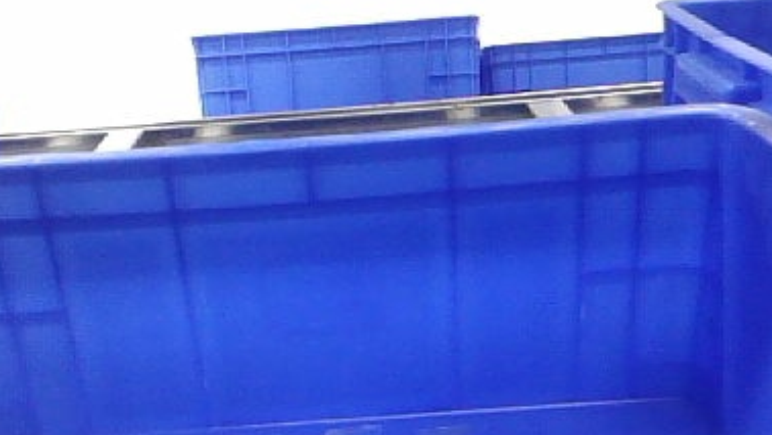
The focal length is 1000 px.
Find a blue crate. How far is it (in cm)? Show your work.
Location: (387, 60)
Edge pixels: (199, 77), (478, 55)
Span in the image = √((478 - 199)² + (77 - 55)²) = 280 px
Actual span ≈ 42.1 cm
Distance from the camera = focal length · actual span / span in the image = 1000 · 42.1 / 280 = 150.4 cm
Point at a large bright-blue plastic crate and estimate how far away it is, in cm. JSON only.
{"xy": [41, 415], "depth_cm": 55.0}
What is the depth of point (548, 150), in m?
0.49
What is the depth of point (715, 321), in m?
0.51
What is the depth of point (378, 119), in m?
1.16
